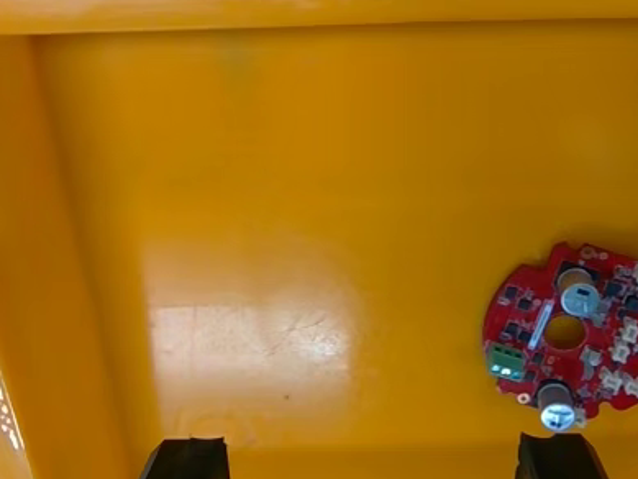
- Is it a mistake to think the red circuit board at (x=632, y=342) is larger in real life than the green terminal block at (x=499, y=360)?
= no
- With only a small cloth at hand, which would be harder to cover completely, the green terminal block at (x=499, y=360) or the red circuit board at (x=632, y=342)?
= the red circuit board
